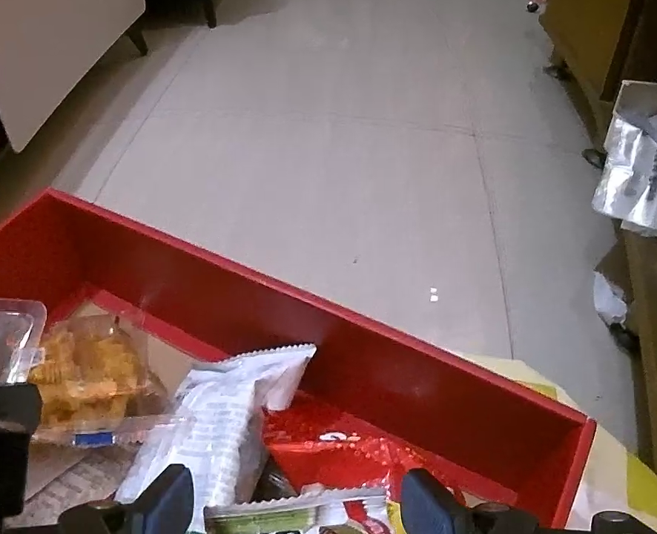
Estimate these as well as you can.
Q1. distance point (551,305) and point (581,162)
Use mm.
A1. Best guess: 375 millimetres.

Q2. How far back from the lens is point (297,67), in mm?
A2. That's 1095 millimetres.

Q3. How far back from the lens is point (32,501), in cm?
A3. Depth: 16.9 centimetres.

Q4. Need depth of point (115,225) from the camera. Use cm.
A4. 24.6 centimetres, roughly.

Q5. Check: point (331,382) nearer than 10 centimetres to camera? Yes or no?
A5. no

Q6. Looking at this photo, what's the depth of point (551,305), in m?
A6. The depth is 0.661 metres.

